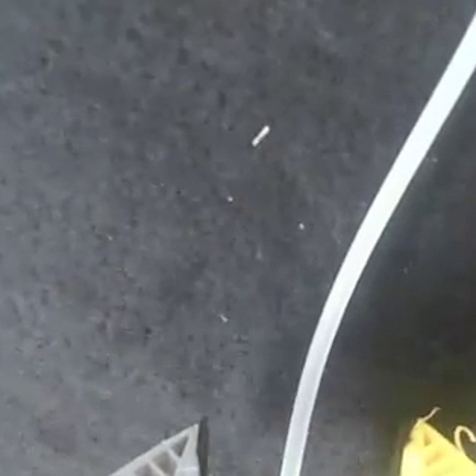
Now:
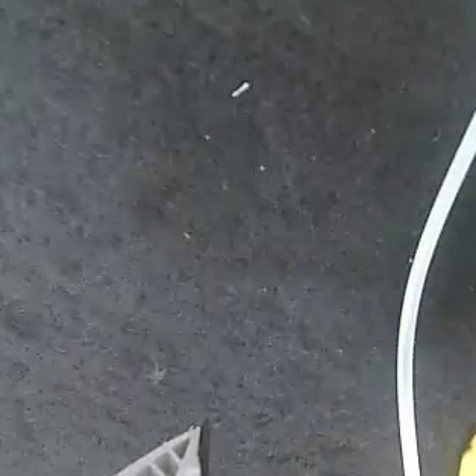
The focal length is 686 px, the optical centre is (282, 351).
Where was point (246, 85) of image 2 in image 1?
[266, 129]
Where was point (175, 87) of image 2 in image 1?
[183, 145]
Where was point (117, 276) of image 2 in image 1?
[151, 373]
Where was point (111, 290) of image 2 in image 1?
[146, 389]
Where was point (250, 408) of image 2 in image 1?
out of view
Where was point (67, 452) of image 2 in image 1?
out of view
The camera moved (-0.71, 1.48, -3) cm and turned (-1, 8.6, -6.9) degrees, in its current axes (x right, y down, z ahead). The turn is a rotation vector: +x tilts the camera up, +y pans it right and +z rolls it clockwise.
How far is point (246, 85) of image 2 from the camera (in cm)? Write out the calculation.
Match in image 1: (266, 129)
Lens distortion: small
With the camera's turn undone = (266, 129) rotated by (1, -8.6, 6.9) degrees = (190, 106)
Disparity in x = 190 - 246 = -56 px
Pixels from centre = 190 - 282 = -92 px
Depth = (focal length * move right - pixels from centre * move ahead) / disparity = (686 * (-0.71) - (-92) * (-3)) / (-56) = (-487.06 - 276) / (-56) = -763.06 / (-56) = 13.6 cm
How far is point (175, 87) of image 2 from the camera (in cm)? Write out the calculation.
Match in image 1: (183, 145)
Lens distortion: small
With the camera's turn undone = (183, 145) rotated by (1, -8.6, 6.9) degrees = (102, 108)
Disparity in x = 102 - 175 = -73 px
Pixels from centre = 102 - 282 = -180 px
Depth = (focal length * move right - pixels from centre * move ahead) / disparity = (686 * (-0.71) - (-180) * (-3)) / (-73) = (-487.06 - 540) / (-73) = -1027.06 / (-73) = 14.1 cm
